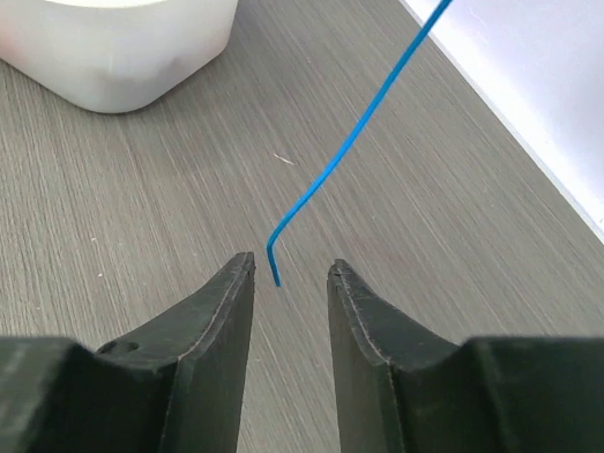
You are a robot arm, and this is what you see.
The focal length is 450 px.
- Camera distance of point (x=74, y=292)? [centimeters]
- Its depth is about 35.4 centimeters.
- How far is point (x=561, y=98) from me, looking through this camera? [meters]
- Looks like 0.570 meters.
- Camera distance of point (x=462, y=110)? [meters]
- 0.604 meters.
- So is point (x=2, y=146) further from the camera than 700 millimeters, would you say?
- No
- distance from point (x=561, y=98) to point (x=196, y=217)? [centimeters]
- Around 48.1 centimeters.
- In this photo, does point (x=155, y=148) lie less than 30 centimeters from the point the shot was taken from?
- No
